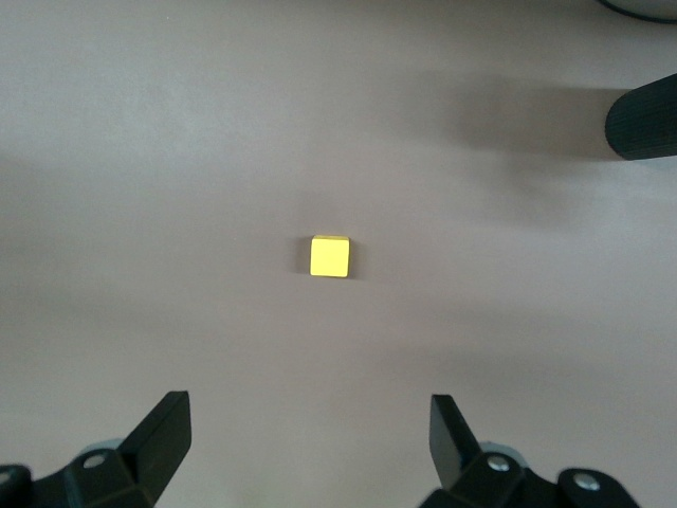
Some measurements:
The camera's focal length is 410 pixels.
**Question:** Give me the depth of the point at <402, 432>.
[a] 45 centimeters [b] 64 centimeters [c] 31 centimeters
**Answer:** [b] 64 centimeters

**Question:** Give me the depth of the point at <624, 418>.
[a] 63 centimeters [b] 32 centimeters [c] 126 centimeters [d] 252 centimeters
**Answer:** [a] 63 centimeters

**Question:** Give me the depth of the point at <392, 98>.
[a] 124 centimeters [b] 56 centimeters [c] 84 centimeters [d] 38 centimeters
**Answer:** [b] 56 centimeters

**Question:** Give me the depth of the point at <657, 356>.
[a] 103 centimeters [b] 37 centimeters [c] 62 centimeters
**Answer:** [c] 62 centimeters

